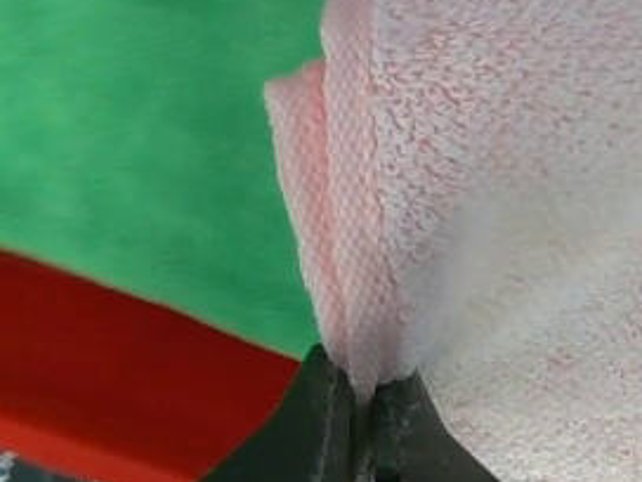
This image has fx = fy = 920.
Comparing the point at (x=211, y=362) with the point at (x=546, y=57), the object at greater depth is the point at (x=211, y=362).
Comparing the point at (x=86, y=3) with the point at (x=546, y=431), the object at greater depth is the point at (x=86, y=3).
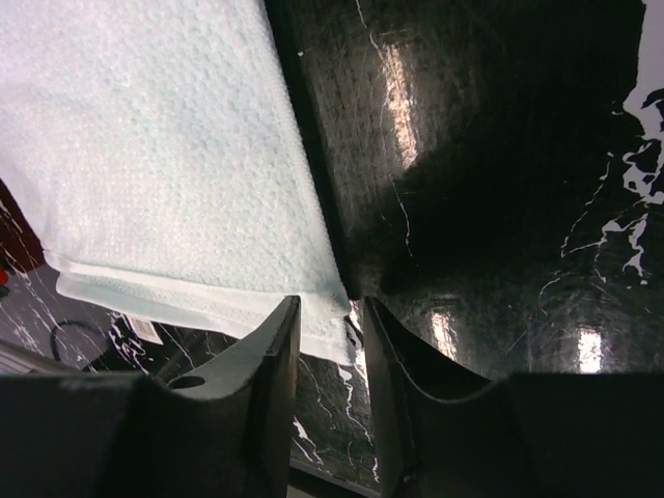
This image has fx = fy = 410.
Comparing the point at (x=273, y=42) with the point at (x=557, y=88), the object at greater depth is the point at (x=273, y=42).
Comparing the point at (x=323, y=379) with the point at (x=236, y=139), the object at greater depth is the point at (x=323, y=379).
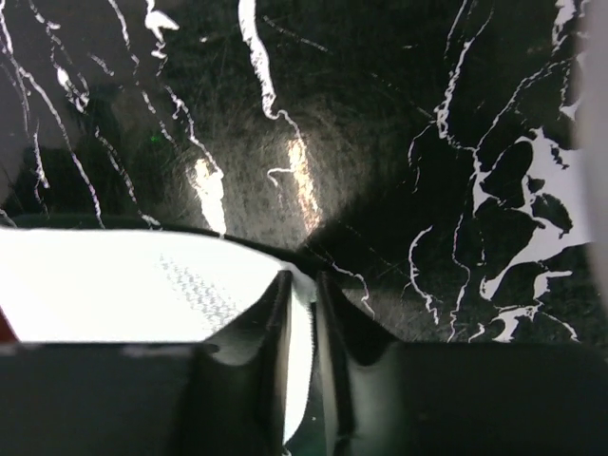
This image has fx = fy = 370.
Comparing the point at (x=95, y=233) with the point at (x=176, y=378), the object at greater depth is the point at (x=95, y=233).
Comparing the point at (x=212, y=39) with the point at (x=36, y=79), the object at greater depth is the point at (x=36, y=79).
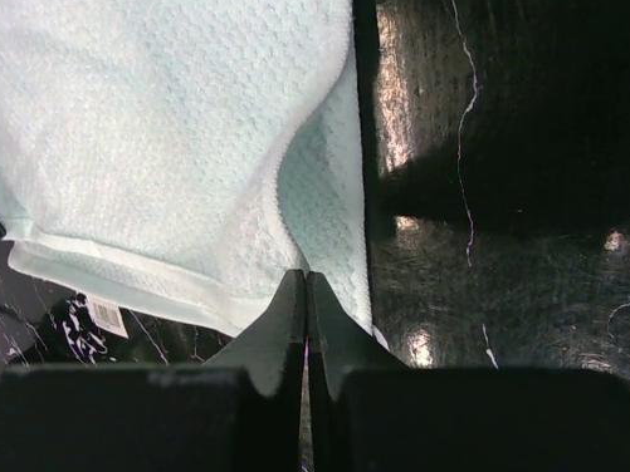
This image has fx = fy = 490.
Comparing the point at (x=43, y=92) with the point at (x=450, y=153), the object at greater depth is the point at (x=43, y=92).
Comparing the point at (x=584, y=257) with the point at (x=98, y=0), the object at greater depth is the point at (x=98, y=0).
